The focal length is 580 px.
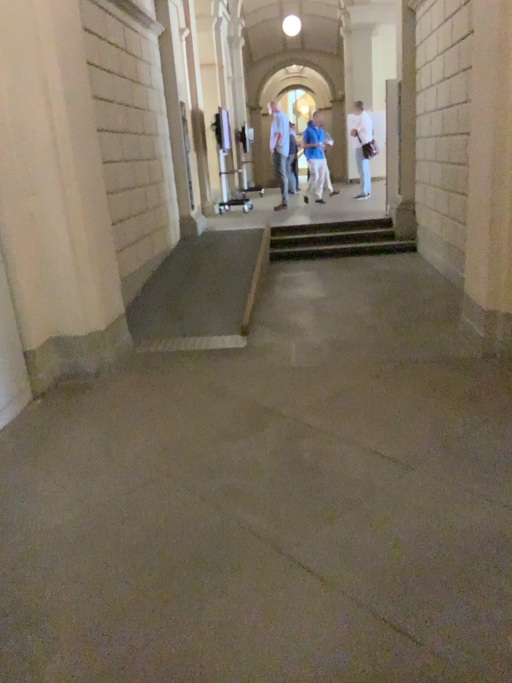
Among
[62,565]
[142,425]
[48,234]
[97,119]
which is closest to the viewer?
[62,565]

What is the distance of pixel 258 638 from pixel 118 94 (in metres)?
4.43

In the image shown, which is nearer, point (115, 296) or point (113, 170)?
point (115, 296)

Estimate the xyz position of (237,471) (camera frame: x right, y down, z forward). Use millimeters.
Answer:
(-92, 629, 2802)

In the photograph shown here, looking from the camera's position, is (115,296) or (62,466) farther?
(115,296)

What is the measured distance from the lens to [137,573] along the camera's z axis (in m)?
2.16

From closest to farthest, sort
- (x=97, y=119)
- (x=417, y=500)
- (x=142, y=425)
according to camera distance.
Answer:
(x=417, y=500) → (x=142, y=425) → (x=97, y=119)

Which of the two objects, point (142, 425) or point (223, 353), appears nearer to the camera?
point (142, 425)

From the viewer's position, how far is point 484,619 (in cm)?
184

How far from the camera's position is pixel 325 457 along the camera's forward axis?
286 centimetres

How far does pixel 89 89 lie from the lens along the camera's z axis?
406cm

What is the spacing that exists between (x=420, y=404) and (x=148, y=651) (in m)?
2.11

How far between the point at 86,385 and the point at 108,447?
99cm

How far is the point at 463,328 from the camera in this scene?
4.41 m

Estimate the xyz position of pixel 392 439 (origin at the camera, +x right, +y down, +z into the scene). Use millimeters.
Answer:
(707, 504, 2990)

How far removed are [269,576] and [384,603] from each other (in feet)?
1.35

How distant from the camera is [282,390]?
12.1 feet

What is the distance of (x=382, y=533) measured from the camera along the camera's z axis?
2.27m

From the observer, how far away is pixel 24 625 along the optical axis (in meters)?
1.96

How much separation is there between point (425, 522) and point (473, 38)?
3068mm

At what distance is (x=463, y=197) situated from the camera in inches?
183

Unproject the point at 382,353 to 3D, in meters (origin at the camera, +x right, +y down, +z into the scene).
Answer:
(0.91, 0.08, 4.19)

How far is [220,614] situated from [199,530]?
0.47 m
